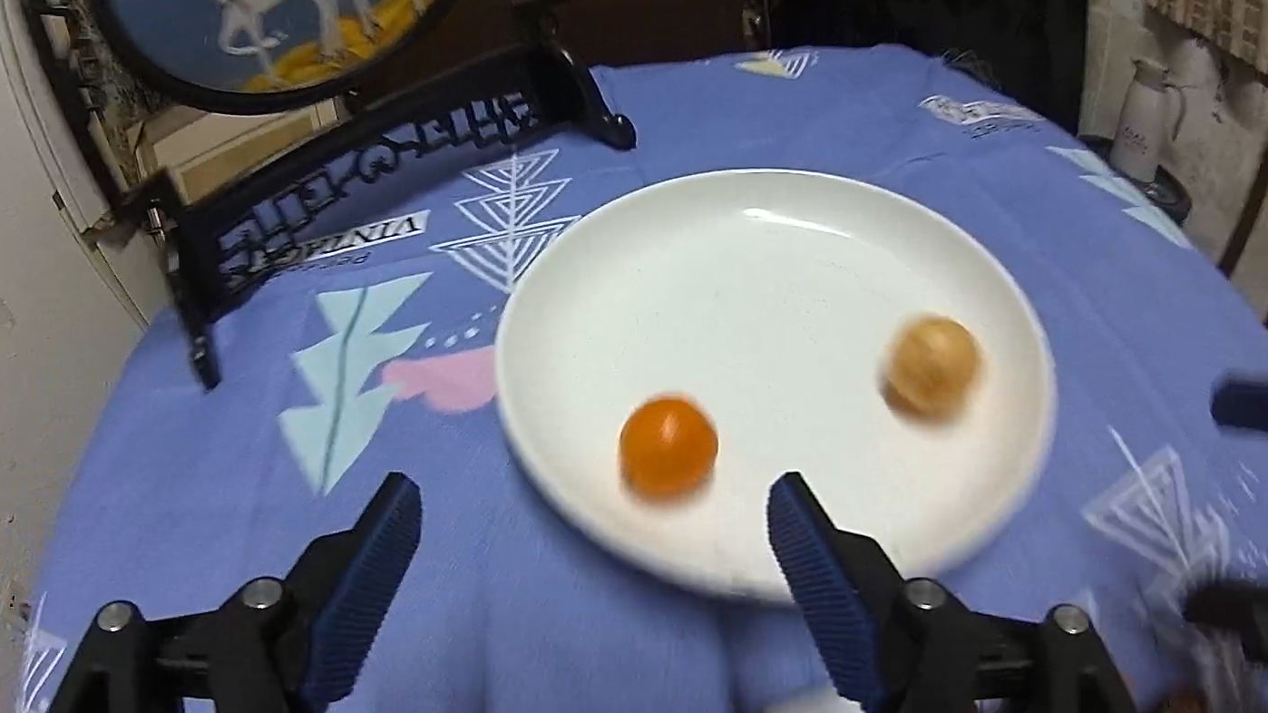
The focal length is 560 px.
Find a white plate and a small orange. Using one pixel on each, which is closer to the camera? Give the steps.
White plate: pixel (759, 297), depth ≈ 28.4 cm
Small orange: pixel (668, 440), depth ≈ 19.6 cm
Comparison: 19.6 < 28.4
Answer: small orange
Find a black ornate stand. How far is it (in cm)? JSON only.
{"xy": [229, 239], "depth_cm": 35.8}
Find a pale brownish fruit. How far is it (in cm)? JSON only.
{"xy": [935, 354], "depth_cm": 20.2}
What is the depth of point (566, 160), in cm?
45.2
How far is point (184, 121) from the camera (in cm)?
97.0
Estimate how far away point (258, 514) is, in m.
0.238
